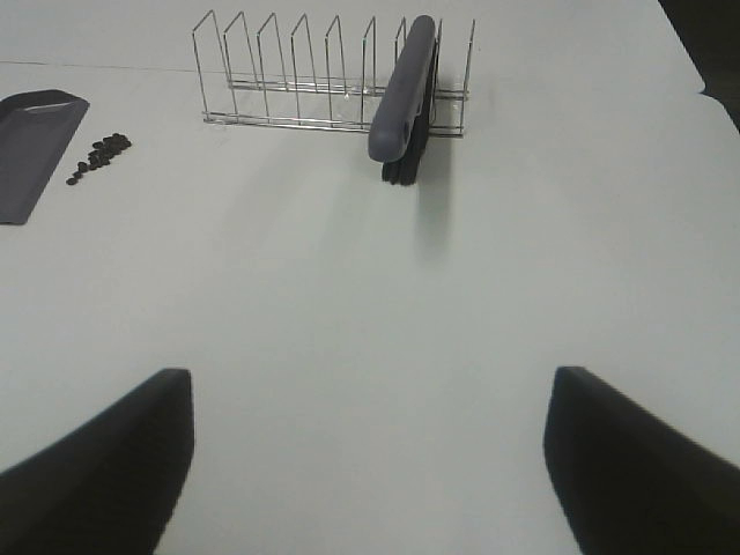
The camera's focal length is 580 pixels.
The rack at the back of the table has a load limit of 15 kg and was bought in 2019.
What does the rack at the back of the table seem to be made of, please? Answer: Metal wire
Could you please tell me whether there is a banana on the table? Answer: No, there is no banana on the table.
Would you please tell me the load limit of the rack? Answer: 15 kg
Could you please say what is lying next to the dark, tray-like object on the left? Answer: A cluster of small black pieces
I need the actual distance from pixel x=249, y=429 to the brush at x=406, y=98, not the on-screen one. Report lengths in cm. No need to be exact. Don't use digits. Answer: twenty-seven centimetres
Need depth of pixel x=249, y=429 from the camera. Report lengths in cm. No need to be exact. Don't use digits. Answer: thirty-nine centimetres
